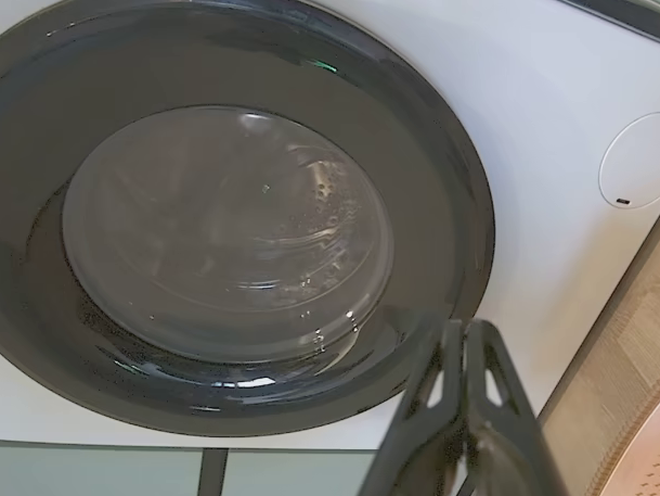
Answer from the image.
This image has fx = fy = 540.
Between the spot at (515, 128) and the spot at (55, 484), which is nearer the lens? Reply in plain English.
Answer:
The nearer to the camera, of the spot at (55, 484) and the spot at (515, 128), is the spot at (515, 128).
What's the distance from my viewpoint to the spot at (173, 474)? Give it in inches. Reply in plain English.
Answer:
The spot at (173, 474) lies at roughly 30.0 inches from the camera.
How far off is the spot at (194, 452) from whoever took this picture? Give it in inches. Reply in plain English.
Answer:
From where the picture was taken, the spot at (194, 452) is about 29.1 inches away.
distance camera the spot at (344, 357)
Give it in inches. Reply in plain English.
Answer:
The estimated depth of the spot at (344, 357) from the camera is 25.2 inches.
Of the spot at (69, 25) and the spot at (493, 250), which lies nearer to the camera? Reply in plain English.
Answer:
Between the spot at (69, 25) and the spot at (493, 250), the one closer to the camera is the spot at (69, 25).
